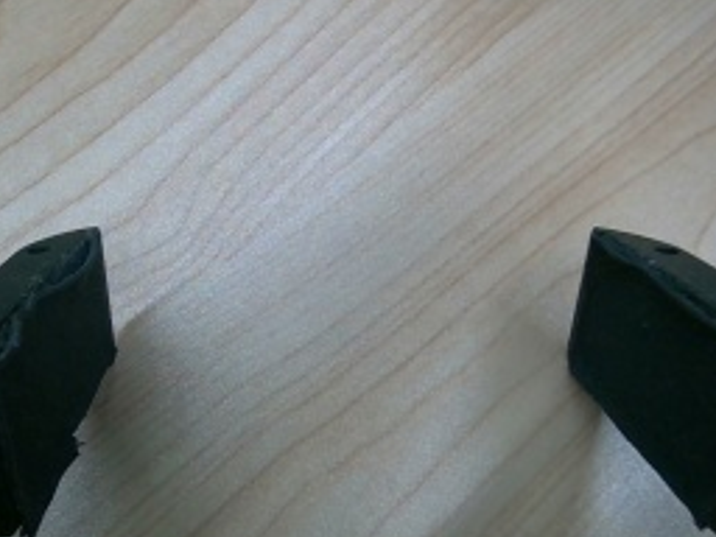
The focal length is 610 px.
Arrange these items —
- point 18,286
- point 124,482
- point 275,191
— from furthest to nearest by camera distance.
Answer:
point 275,191, point 124,482, point 18,286

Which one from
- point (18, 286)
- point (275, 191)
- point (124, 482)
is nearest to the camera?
point (18, 286)

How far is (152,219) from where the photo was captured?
110 millimetres

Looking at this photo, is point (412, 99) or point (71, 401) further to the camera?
point (412, 99)

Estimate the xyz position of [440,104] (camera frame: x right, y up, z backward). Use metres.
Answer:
(0.017, 0.034, -0.128)

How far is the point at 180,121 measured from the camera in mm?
120

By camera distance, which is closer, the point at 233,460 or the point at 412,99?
the point at 233,460

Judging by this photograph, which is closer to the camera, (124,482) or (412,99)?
(124,482)

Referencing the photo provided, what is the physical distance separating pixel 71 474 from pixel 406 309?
0.061m

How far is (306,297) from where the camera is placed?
4.20 inches

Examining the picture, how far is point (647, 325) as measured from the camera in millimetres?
78

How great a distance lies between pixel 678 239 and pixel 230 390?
8.7cm

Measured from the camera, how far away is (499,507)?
95 millimetres

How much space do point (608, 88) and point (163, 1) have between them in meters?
0.098

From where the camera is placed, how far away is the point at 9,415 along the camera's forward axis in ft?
0.194

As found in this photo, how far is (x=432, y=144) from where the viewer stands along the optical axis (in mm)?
123

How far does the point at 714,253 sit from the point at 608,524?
0.180 ft

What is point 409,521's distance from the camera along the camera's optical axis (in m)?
0.093

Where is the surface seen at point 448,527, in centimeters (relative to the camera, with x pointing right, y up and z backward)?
(1.4, -3.9, -9.3)

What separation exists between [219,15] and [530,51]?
0.224 ft

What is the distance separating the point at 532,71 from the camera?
13.4 cm

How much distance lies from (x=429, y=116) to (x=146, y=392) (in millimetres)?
77

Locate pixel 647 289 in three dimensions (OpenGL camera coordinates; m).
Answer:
(0.035, -0.003, -0.078)
